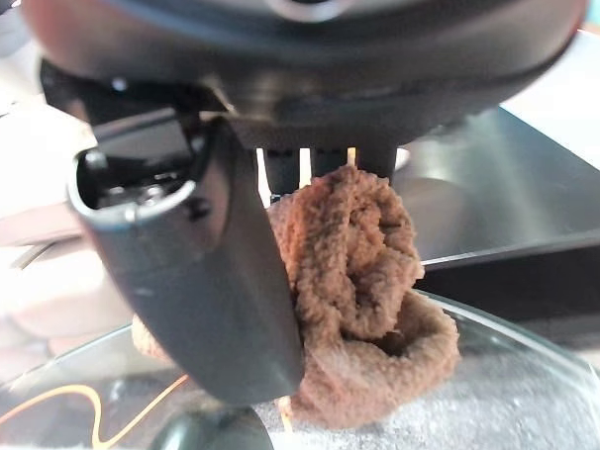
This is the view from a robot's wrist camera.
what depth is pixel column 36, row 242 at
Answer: approximately 21.4 in
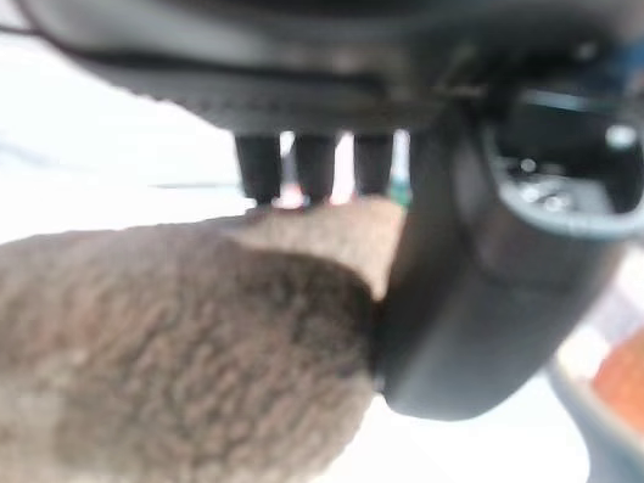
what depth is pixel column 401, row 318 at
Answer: approximately 2.5 in
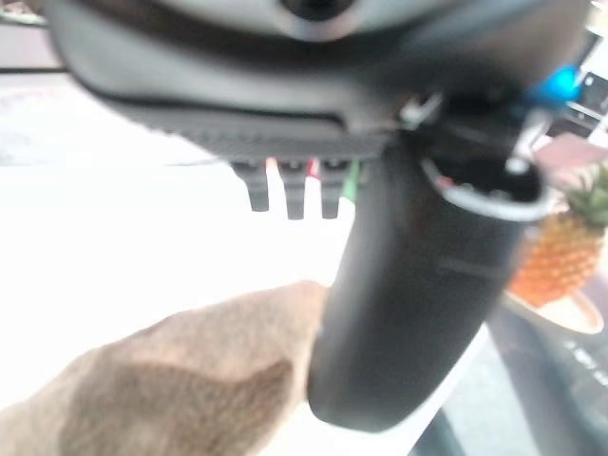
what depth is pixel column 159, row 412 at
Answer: approximately 4.2 in
